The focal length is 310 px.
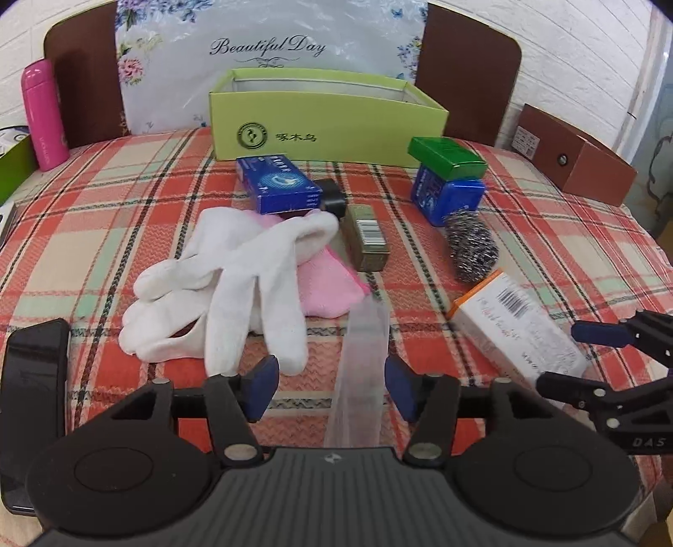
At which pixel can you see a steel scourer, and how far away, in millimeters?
[471, 248], 244 millimeters

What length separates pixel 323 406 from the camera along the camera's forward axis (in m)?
0.169

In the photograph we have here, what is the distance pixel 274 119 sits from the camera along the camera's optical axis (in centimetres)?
31.1

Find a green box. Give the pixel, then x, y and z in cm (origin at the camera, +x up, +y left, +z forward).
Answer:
[446, 157], at (11.6, -10.5, 25.8)

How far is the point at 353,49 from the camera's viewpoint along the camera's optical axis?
383 millimetres

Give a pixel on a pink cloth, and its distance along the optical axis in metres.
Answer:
(328, 286), 0.215 metres

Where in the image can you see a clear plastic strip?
(361,370)

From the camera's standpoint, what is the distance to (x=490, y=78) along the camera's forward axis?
0.429 metres

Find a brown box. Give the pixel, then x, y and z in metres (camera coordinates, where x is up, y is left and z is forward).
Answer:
(576, 160), at (0.216, -0.426, 0.388)

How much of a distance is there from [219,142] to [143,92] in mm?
226

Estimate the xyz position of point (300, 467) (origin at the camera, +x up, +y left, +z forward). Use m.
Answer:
(-0.035, 0.006, 0.053)

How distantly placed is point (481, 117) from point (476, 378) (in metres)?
0.520

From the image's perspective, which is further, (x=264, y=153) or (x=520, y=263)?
(x=264, y=153)

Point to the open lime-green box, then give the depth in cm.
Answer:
[328, 122], 32.2 cm

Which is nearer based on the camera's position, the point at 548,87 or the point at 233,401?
the point at 233,401

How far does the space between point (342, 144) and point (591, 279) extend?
14.17 inches

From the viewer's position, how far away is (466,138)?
523 millimetres

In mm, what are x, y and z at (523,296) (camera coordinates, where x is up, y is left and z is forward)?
(-10, -154, 218)

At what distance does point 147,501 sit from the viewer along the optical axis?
40 mm

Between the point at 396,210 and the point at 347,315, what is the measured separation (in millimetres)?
149

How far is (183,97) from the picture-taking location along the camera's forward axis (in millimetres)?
392

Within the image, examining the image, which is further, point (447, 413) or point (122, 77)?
point (122, 77)

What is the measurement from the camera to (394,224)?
0.961ft
